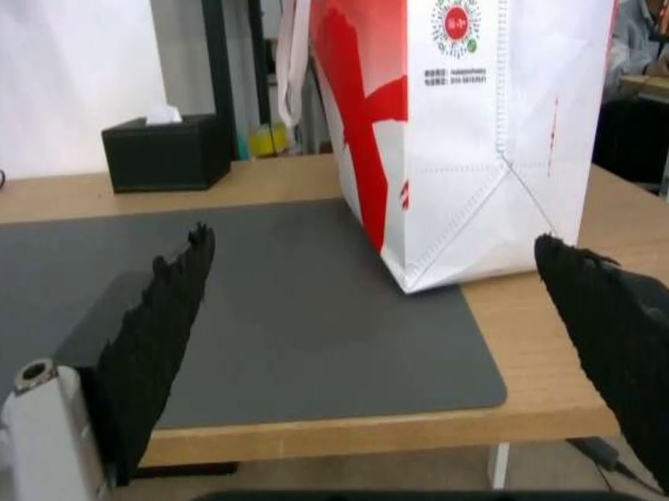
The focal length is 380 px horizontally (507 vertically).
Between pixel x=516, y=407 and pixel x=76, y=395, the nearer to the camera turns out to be pixel x=76, y=395.
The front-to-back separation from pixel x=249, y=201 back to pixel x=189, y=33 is 30 cm.
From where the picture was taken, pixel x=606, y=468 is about 115 cm away.
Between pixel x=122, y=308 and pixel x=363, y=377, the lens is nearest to pixel x=122, y=308.
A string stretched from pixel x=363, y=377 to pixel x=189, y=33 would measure 89 cm.
